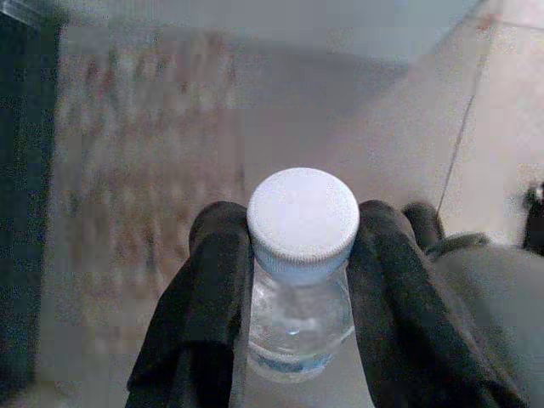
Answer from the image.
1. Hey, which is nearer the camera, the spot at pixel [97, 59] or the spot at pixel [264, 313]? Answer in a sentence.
Of the two, the spot at pixel [97, 59] and the spot at pixel [264, 313], the one nearest the camera is the spot at pixel [264, 313].
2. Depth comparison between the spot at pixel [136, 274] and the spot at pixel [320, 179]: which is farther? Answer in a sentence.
Between the spot at pixel [320, 179] and the spot at pixel [136, 274], the one that lies farther from the camera is the spot at pixel [136, 274].
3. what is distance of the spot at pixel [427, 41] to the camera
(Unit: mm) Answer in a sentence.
The spot at pixel [427, 41] has a depth from the camera of 474 mm.
